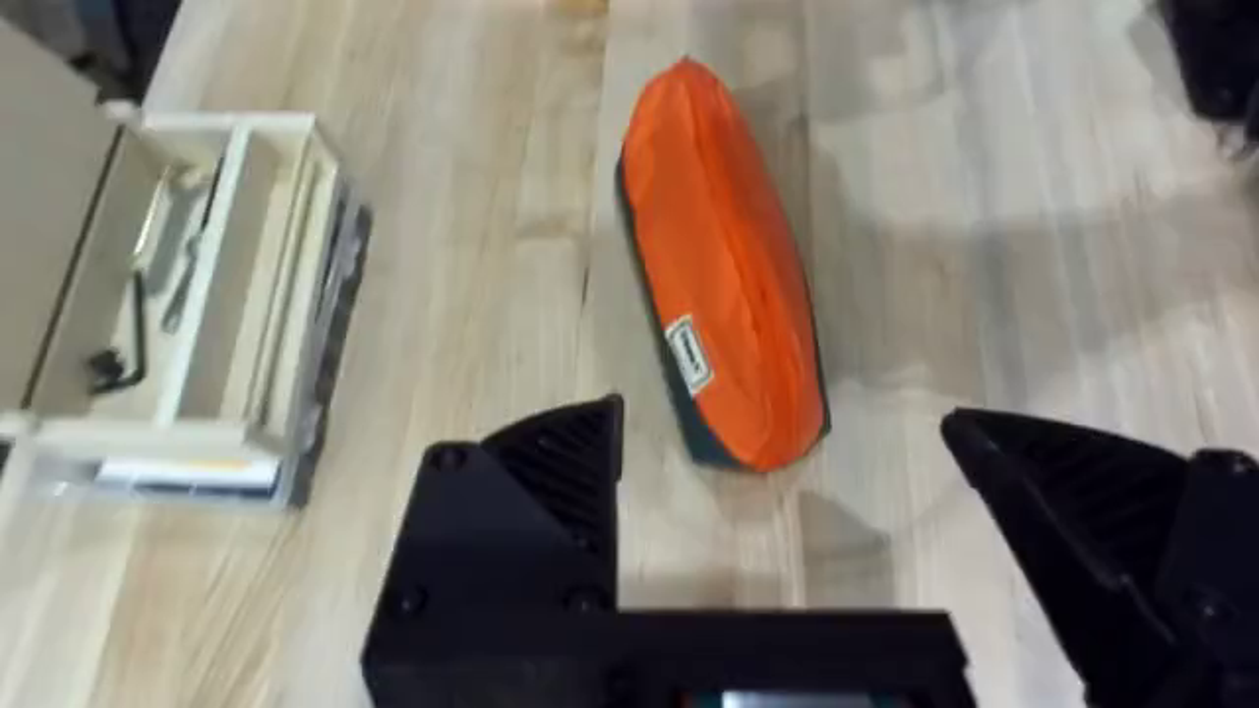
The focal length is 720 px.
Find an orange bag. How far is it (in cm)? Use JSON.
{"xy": [715, 244], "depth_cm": 32.7}
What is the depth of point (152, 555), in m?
0.376
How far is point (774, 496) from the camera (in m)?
0.377
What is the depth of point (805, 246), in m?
0.429
